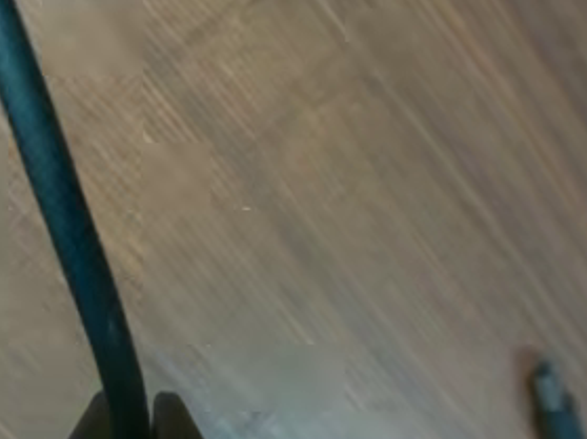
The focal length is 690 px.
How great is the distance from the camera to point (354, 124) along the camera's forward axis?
21.3 cm

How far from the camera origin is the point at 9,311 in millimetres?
181

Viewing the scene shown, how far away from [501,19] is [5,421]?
0.193 meters

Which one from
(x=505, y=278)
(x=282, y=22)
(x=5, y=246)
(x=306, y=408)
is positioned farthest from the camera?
(x=505, y=278)

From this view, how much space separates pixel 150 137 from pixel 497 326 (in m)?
0.134

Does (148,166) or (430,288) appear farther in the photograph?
(430,288)

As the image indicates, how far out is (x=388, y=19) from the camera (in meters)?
0.211

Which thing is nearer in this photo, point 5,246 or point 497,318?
point 5,246

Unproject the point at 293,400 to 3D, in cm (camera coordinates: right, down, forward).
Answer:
(-0.1, 5.7, 22.2)

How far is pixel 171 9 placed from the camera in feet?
0.604

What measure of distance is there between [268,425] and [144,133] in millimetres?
100

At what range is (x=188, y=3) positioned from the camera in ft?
0.609

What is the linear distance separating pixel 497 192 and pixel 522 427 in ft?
0.277

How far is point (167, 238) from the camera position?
0.196 metres

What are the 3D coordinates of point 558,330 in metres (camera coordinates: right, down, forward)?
(0.087, 0.037, 0.258)

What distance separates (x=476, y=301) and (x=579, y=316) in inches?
1.64

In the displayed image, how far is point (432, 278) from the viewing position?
234 millimetres

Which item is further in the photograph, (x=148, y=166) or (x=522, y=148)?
(x=522, y=148)

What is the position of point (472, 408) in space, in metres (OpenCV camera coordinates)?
(0.058, 0.063, 0.250)

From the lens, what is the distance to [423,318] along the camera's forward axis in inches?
9.27

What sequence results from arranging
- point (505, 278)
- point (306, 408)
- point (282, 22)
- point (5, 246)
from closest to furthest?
point (5, 246)
point (282, 22)
point (306, 408)
point (505, 278)

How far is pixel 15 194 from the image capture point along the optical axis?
176 mm

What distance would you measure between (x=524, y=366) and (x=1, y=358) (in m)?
0.174
